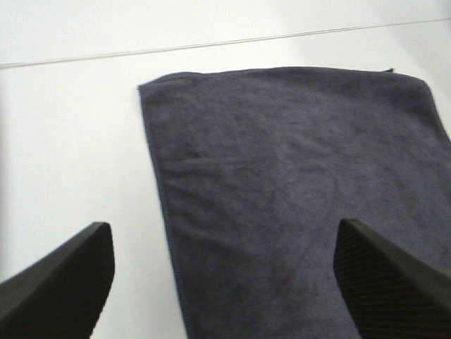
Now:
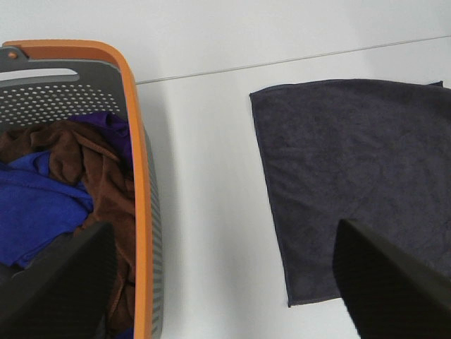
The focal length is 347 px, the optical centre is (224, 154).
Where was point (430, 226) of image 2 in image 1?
hidden
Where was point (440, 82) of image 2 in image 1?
[391, 70]
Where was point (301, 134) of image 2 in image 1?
[216, 139]
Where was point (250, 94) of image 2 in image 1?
[138, 87]
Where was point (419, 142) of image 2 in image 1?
[380, 144]
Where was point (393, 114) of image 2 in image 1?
[340, 110]
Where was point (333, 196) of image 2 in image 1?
[271, 229]
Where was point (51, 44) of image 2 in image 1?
out of view
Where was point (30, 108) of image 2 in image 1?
out of view
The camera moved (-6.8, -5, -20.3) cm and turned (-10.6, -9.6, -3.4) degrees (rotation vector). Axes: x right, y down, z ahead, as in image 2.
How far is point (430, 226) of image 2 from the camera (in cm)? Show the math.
Match in image 1: hidden, so can't triangulate
Estimated depth: about 51.0 cm
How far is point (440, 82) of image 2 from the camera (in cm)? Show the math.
Match in image 1: (391, 70)
Lens distortion: small
Without the rotation = (391, 70) rotated by (10.6, 9.6, 3.4) degrees = (493, -2)
Parallax in y = -2 - 82 = -84 px
Pixels from centre = -2 - 154 = -156 px
Depth = (focal length * move down - pixels from centre * move ahead) / parallax = (347 * (-5) - (-156) * (-20.3)) / (-84) = (-1735 - 3166.8) / (-84) = -4901.8 / (-84) = 58.4 cm
